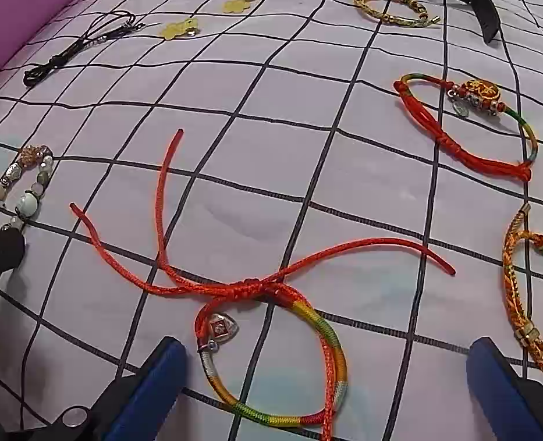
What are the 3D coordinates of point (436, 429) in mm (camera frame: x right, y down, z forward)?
(50, 65, 89)

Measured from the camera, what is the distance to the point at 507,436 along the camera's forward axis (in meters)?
0.06

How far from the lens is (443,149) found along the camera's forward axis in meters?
0.15

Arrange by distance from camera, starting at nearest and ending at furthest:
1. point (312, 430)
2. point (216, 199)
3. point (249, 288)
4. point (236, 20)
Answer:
point (312, 430) → point (249, 288) → point (216, 199) → point (236, 20)

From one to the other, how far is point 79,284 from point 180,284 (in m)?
0.05

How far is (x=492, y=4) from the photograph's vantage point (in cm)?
20.5

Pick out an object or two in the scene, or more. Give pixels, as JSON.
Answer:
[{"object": "rainbow band", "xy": [249, 287]}, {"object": "red charm bracelet", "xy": [479, 91]}, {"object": "orange braided bracelet", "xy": [511, 286]}, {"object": "beaded bracelet", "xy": [27, 203]}, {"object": "gold braided bracelet", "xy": [391, 7]}]

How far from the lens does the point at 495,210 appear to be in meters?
0.13

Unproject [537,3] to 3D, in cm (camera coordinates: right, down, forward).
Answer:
(28.2, -26.0, 26.4)

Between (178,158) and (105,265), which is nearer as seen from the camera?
(105,265)

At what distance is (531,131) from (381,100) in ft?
0.26

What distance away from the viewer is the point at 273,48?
195 mm

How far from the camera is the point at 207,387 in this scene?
0.343ft

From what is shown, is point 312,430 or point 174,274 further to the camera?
point 174,274

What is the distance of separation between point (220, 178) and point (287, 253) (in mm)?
43

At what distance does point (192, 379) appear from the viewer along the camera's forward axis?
0.349ft

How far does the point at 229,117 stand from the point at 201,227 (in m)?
0.06

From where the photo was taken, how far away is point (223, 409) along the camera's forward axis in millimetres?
101
